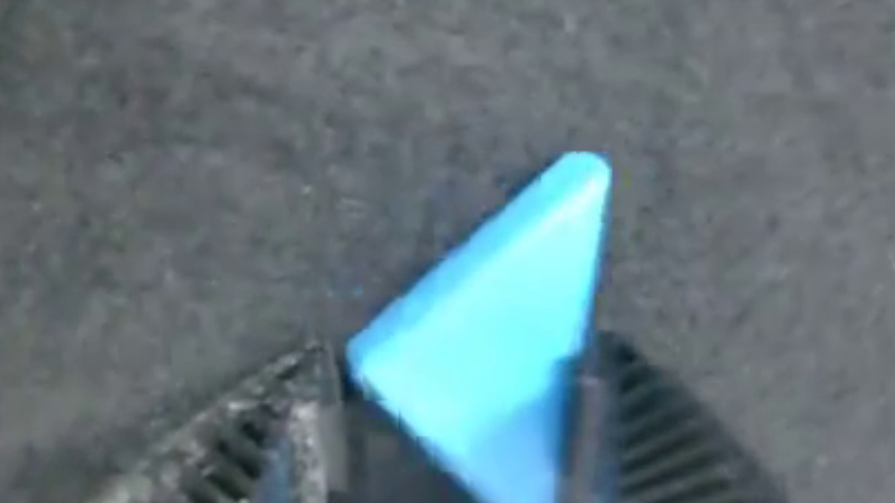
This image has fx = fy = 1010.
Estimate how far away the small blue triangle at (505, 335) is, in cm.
11.9
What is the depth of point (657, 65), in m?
0.117
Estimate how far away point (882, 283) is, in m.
0.135
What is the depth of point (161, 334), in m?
0.114
